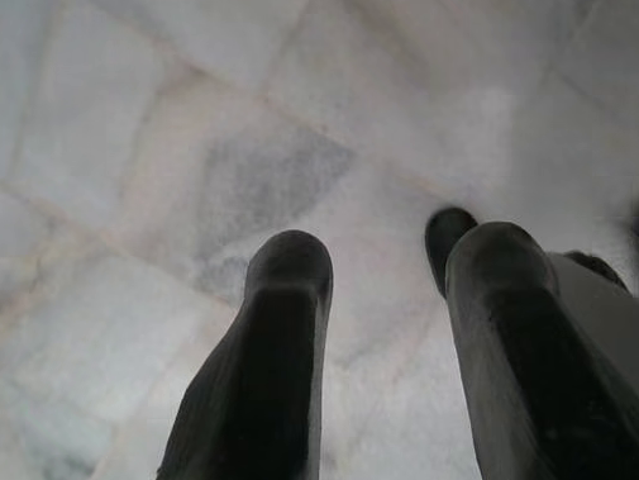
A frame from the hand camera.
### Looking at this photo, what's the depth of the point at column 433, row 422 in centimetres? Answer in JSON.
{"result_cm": 62.6}

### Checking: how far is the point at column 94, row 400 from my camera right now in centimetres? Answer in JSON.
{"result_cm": 69.2}

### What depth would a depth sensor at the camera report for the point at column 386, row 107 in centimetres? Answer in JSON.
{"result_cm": 59.1}

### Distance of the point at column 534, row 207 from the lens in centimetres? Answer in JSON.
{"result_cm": 58.0}

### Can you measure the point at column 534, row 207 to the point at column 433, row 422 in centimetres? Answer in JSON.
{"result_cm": 28.6}

